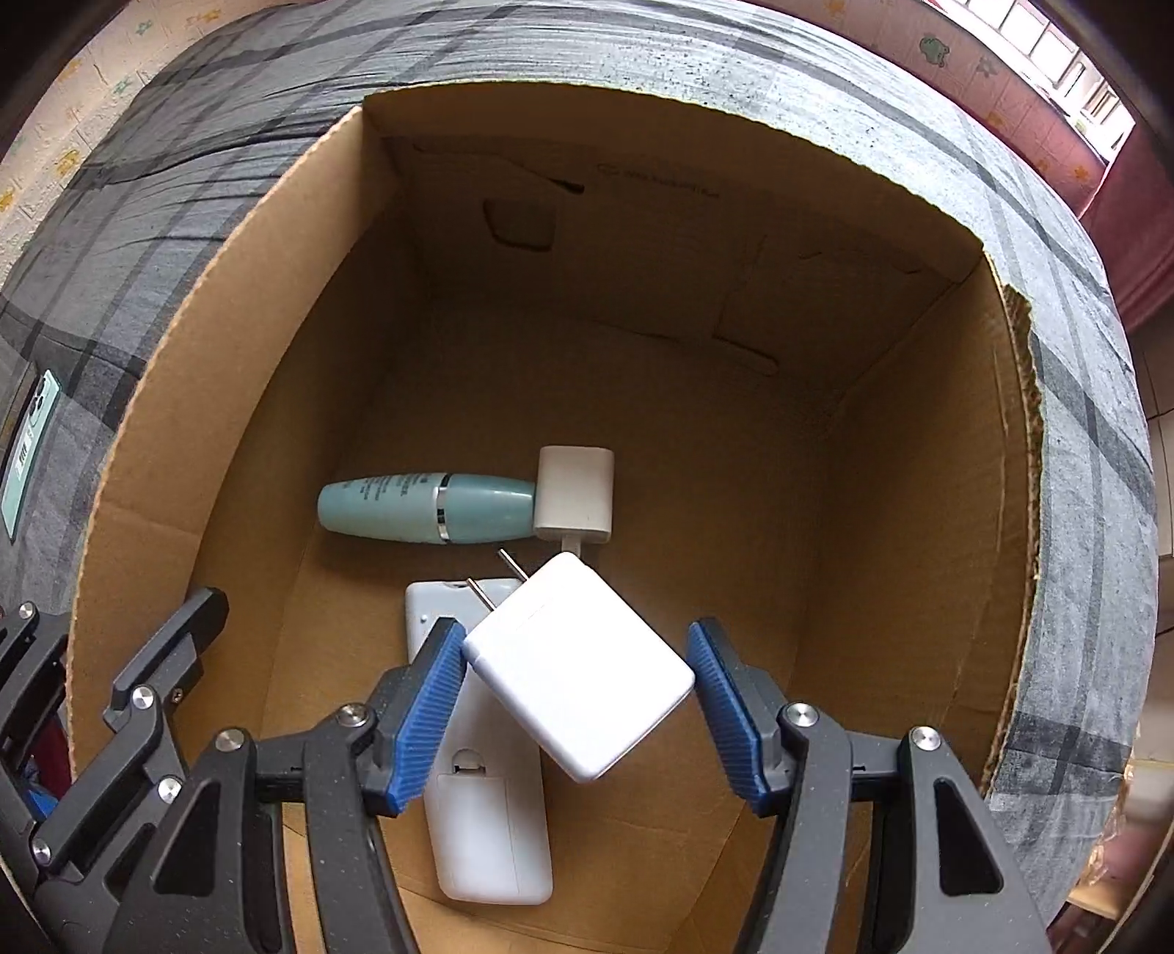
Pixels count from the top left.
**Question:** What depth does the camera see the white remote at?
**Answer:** Around 134mm.

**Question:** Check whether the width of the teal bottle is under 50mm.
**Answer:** Yep.

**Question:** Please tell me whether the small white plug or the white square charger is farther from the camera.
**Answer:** The small white plug.

